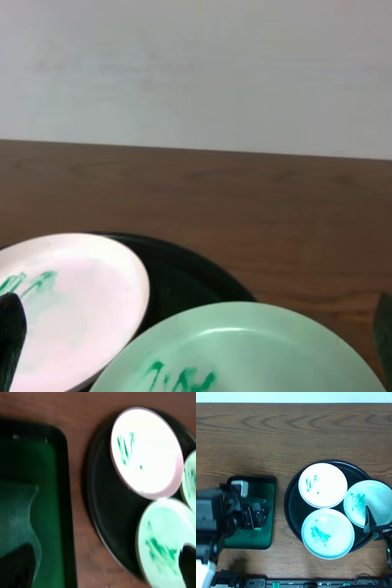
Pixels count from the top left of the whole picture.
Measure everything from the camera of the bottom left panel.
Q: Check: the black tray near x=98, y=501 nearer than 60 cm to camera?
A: Yep
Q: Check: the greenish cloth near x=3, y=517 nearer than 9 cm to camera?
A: Nope
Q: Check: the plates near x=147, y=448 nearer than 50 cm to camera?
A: Yep
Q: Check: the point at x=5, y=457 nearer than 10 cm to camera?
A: Nope
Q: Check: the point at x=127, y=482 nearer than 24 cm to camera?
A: Nope
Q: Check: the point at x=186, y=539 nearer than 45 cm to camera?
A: Yep
